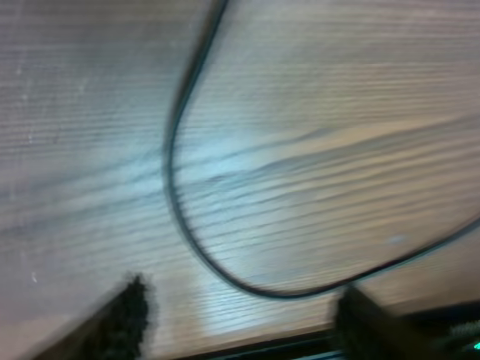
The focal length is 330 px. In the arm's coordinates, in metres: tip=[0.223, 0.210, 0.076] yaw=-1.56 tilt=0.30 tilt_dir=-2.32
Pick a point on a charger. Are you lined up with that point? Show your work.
Charger: pixel (170, 171)
Where the gripper would land: (213, 149)
Offset right in the image ≈ -0.023 m
Offset up in the image ≈ -0.011 m
Image right, in the arm's axes = (cos(yaw), sin(yaw)) = (cos(-1.56), sin(-1.56)) = (0.011, -1.000)
Image up, in the arm's axes = (-sin(yaw), cos(yaw)) = (1.000, 0.011)
Move = offset right · image right + offset up · image up = -0.023 · (0.011, -1.000) + (-0.011) · (1.000, 0.011) = (-0.011, 0.023) m
Target = tip + move = (0.223, 0.210) + (-0.011, 0.023) = (0.212, 0.233) m
Distance to move = √((-0.011)² + 0.023²) = 0.025 m
Lined up (within 0.02 m)? 0.025 ≥ 0.02, so no
